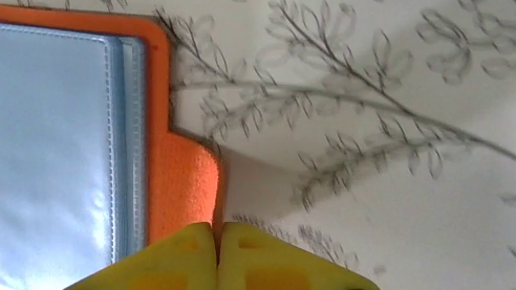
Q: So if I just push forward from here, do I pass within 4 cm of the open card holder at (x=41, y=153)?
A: no
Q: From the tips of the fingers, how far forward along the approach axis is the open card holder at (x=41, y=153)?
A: 1.4 in
